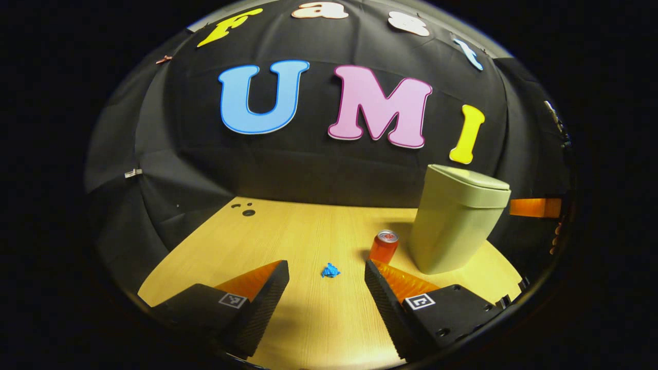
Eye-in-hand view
Prompt: The spot at pixel <220, 177> is how far from the camera?
Response: ~614 mm.

Prompt: The table near <308, 236> is how far from the camera?
Response: ~513 mm.

Prompt: The spot at pixel <198, 199> is how far from the camera?
Response: ~598 mm.

Prompt: The spot at pixel <358, 224> is how far from the camera?
Response: ~611 mm.

Prompt: The spot at pixel <441, 224> is how far from the camera?
Response: ~317 mm.

Prompt: The spot at pixel <221, 87> is how far from the camera?
Response: ~404 mm.

Prompt: How far off is the table near <308, 236> from the spot at pixel <198, 199>?
Response: ~580 mm.

